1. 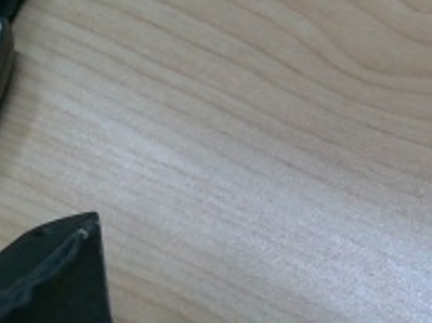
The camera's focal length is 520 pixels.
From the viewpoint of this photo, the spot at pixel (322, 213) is 4.5 inches away.
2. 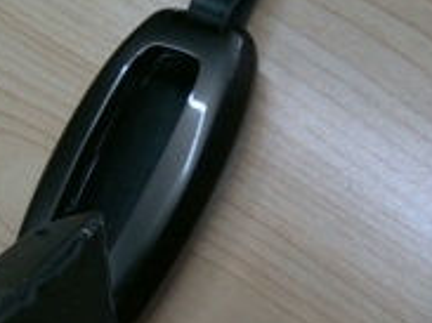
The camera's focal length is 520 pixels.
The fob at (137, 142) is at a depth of 4.9 inches.
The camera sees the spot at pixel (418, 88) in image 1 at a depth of 5.0 inches.
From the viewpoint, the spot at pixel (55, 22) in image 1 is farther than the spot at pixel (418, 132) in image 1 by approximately 1.7 inches.
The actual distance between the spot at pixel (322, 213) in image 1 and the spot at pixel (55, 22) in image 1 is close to 3.9 inches.
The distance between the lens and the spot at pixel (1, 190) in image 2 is 5.8 inches.
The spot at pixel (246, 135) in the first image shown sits 5.1 inches from the camera.
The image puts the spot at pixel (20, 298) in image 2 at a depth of 2.6 inches.
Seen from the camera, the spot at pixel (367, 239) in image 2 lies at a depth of 4.6 inches.
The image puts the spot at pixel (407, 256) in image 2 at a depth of 4.5 inches.
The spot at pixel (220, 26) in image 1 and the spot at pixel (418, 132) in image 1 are 2.5 inches apart.
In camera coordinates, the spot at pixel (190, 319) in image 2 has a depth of 4.8 inches.
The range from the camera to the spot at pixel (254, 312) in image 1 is 4.2 inches.
